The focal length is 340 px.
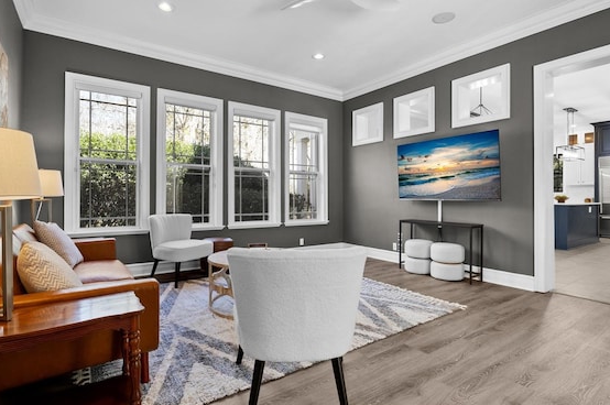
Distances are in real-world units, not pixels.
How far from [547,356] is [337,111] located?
4952 millimetres

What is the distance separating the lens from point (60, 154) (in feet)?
12.4

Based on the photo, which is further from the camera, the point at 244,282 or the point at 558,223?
the point at 558,223

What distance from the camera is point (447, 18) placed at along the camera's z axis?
3692 mm

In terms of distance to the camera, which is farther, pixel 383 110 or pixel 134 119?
pixel 383 110

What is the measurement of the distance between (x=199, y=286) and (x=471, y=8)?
4.26 metres

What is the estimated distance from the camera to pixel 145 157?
14.1ft

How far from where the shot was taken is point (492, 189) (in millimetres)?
4139

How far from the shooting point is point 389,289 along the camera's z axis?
12.6 ft

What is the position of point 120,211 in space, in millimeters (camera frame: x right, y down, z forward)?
(-2388, 120, 4265)

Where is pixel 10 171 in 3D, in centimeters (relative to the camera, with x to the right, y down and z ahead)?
(-110, -12, 121)

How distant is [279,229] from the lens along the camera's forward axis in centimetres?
559

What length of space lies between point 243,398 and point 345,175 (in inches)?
195

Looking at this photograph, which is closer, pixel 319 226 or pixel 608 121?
pixel 319 226

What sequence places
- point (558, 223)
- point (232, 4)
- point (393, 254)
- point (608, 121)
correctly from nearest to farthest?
1. point (232, 4)
2. point (393, 254)
3. point (558, 223)
4. point (608, 121)

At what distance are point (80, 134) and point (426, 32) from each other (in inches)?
173

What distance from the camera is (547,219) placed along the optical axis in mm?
3777

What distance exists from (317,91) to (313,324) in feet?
16.9

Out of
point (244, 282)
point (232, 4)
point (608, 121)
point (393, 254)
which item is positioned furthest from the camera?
point (608, 121)

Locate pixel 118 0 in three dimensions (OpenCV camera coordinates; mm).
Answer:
(-1893, -2047, 3263)

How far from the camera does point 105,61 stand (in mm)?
4017

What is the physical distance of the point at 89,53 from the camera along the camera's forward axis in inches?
154

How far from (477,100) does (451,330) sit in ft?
18.3
